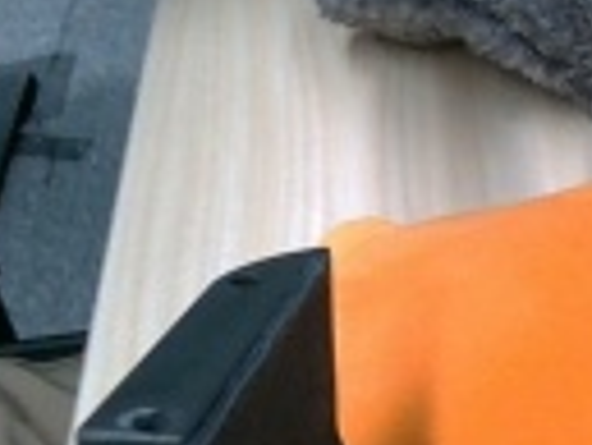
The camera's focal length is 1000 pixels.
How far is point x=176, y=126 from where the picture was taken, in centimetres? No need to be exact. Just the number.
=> 32
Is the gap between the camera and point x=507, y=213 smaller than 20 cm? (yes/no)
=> yes
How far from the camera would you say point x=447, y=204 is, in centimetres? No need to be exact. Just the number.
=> 27
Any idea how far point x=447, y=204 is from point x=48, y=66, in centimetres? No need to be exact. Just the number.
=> 140
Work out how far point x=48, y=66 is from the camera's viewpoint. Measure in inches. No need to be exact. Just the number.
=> 63
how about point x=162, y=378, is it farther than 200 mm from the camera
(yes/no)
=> no
